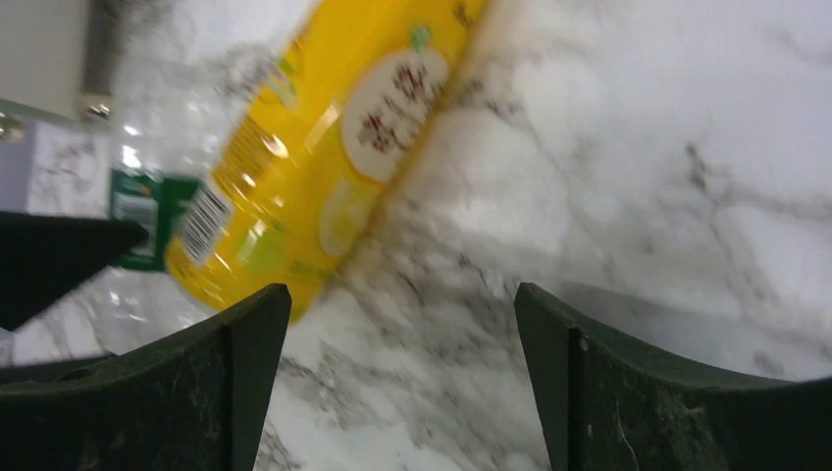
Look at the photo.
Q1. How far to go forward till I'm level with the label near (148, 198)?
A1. 3.3 in

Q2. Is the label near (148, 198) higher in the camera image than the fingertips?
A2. Yes

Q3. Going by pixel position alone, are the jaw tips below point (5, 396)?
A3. No

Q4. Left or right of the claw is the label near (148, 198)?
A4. Left

